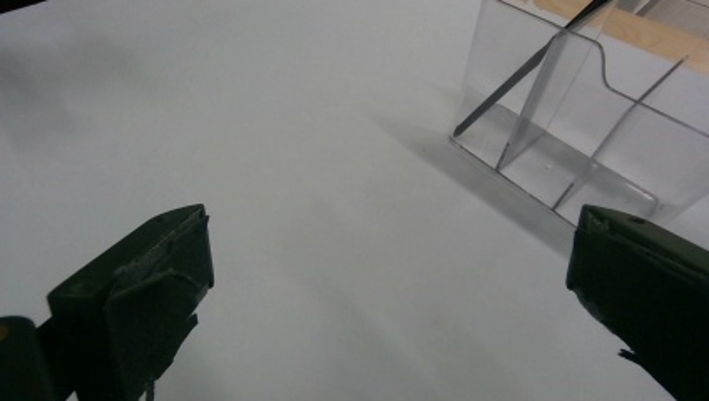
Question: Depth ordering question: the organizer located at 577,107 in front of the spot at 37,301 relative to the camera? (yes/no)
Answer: yes

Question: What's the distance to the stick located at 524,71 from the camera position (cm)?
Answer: 18.0

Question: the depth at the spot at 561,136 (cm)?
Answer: 19.0

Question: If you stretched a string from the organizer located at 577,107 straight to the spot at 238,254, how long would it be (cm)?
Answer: 19.3

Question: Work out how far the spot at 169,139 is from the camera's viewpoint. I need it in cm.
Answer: 26.6

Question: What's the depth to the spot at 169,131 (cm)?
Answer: 27.1

